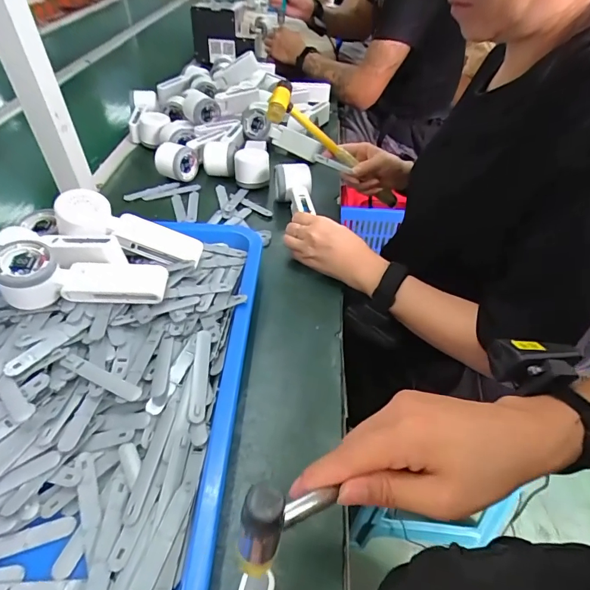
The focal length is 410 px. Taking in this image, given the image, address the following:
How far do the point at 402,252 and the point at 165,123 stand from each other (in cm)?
57.0

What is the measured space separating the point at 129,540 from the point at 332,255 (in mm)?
355

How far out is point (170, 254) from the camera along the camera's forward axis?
0.492 metres

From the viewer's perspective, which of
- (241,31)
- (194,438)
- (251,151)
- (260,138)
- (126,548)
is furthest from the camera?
(241,31)

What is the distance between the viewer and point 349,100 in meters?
1.099

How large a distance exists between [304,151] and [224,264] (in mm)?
376

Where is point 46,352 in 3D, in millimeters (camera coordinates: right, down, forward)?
(-241, 56, 397)

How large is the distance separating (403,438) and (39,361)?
0.340 meters

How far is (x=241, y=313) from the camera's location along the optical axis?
1.475 feet

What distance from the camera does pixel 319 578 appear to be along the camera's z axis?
0.302m

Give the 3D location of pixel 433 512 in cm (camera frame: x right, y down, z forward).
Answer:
(8.3, 13.1, 24.6)

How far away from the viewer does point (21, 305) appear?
433 millimetres

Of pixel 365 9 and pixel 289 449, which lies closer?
pixel 289 449

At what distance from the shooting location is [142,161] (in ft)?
2.707

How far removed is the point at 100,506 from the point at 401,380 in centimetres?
41.6

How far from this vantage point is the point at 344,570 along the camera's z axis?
0.312m

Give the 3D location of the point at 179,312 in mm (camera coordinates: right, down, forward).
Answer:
(-125, 19, 439)

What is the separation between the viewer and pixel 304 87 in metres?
1.026

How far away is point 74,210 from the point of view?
465 millimetres

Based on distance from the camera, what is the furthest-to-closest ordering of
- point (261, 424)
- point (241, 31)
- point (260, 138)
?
point (241, 31)
point (260, 138)
point (261, 424)

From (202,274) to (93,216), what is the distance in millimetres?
142

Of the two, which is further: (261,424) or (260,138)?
(260,138)

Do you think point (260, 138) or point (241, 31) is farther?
point (241, 31)
